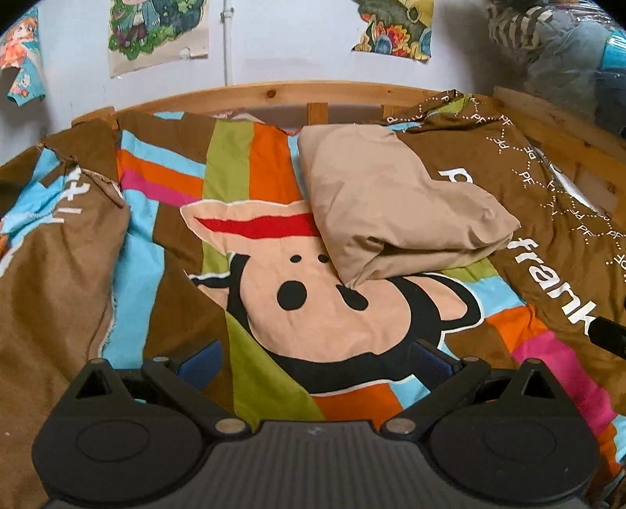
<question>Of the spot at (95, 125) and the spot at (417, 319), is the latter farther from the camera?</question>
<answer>no</answer>
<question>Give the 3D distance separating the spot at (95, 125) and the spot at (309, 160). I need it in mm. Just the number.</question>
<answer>393</answer>
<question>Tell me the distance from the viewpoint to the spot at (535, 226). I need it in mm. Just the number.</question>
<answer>414</answer>
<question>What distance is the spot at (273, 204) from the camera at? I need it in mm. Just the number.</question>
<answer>460</answer>
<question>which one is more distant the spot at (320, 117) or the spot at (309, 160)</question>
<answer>spot at (320, 117)</answer>
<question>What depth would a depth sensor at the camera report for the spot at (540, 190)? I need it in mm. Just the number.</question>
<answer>469</answer>
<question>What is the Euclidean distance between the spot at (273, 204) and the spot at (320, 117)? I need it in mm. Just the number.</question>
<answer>323</answer>
